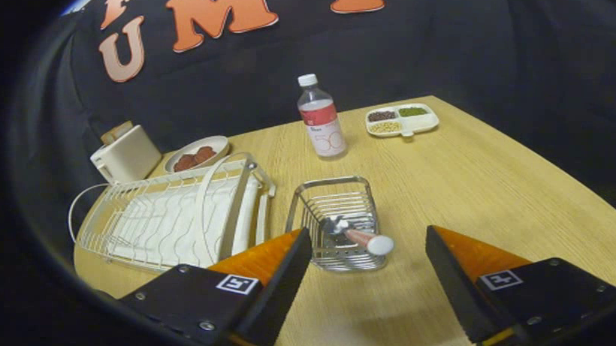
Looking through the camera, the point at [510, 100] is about 23 inches away.
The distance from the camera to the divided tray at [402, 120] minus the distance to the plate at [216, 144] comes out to -6 inches.
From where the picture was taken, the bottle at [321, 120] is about 16 inches away.
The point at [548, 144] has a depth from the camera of 21 inches.
